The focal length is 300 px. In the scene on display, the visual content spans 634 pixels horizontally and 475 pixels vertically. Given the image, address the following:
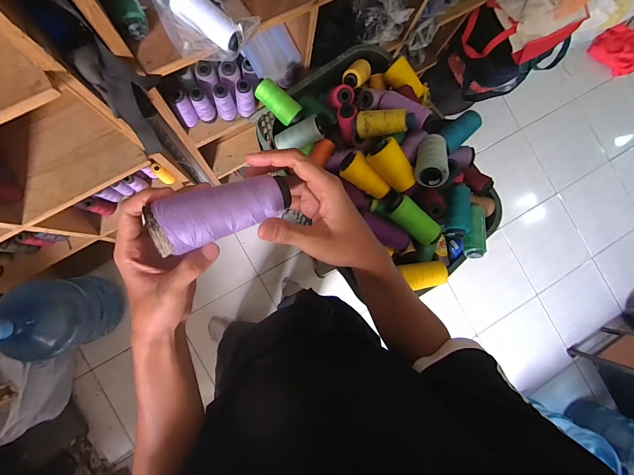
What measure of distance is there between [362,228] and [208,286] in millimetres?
1199

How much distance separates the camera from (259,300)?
1388 millimetres

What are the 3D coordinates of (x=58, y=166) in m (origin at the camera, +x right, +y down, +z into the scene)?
(-0.616, -0.170, 0.722)

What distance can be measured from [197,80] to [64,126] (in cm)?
35.0

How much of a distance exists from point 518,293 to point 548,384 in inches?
18.17

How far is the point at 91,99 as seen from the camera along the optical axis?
0.525 meters

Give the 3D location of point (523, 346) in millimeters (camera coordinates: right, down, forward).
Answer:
(1072, 567, 1578)

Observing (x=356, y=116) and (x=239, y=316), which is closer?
(x=356, y=116)

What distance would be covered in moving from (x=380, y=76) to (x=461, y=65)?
25.43 inches

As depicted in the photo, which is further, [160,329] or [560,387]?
[560,387]

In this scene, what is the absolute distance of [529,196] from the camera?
176.1cm

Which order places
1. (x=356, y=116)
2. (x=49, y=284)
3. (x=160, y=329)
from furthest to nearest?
(x=49, y=284)
(x=356, y=116)
(x=160, y=329)

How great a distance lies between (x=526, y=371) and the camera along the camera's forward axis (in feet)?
5.080

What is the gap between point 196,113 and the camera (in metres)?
0.748

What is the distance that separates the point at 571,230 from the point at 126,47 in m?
2.044

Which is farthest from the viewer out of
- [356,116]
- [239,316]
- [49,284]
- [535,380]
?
[535,380]

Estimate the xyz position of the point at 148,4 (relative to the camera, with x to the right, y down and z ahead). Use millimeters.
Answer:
(-263, -364, 473)

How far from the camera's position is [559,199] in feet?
5.359

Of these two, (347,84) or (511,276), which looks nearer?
(347,84)

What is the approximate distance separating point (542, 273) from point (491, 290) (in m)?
0.289

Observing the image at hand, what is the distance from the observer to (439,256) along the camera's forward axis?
67.1 centimetres

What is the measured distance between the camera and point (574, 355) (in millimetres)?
1565

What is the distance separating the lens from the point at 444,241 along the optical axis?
668 mm
